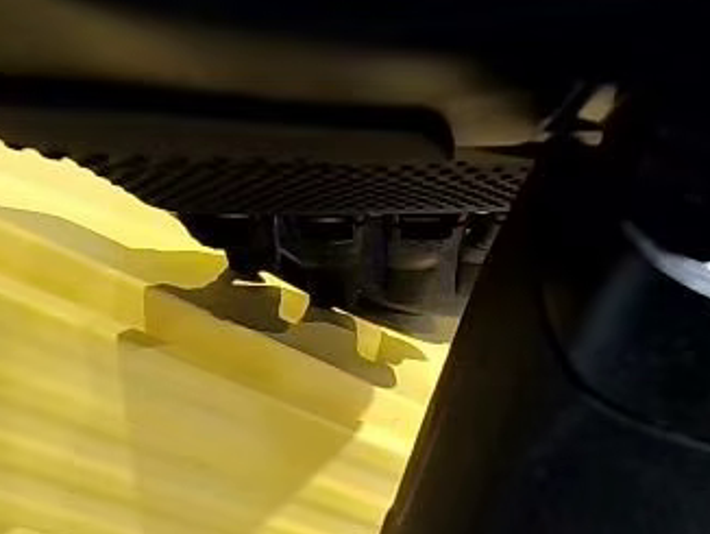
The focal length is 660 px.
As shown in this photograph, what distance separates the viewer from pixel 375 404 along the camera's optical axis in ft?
0.375

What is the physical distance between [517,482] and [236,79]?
49 millimetres

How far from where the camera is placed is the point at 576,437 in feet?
0.216

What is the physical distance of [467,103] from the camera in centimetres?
6.1

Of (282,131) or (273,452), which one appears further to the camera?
(273,452)

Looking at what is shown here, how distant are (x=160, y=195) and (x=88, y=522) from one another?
0.057 meters

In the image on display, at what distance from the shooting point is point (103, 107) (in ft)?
0.209

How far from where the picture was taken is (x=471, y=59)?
0.056m

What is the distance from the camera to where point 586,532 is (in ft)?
0.226

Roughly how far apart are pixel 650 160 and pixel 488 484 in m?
0.037

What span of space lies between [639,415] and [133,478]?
0.081 meters

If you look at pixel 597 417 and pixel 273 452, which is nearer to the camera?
pixel 597 417

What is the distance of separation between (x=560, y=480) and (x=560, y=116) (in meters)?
0.037

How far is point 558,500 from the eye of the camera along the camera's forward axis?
0.068 m

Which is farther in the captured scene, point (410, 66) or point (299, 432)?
point (299, 432)

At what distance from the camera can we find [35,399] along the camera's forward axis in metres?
0.105

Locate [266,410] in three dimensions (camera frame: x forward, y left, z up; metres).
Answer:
(0.110, 0.015, -0.024)

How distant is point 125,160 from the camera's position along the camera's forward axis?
0.251ft

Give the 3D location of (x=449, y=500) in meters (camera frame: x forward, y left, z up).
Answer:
(0.076, -0.011, -0.028)

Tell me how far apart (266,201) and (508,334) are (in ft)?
0.123

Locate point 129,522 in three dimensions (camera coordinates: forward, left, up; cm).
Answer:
(10.7, 3.7, -4.2)
